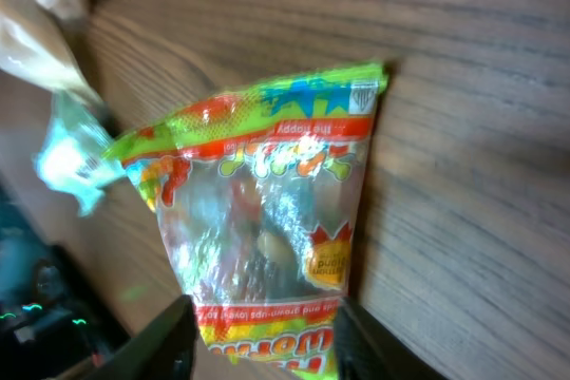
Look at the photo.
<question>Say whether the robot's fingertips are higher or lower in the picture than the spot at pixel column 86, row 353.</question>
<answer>higher</answer>
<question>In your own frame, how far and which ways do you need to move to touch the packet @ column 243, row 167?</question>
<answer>left 0.3 inches, up 0.8 inches, forward 2.2 inches</answer>
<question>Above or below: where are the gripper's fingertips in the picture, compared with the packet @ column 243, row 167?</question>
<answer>below</answer>
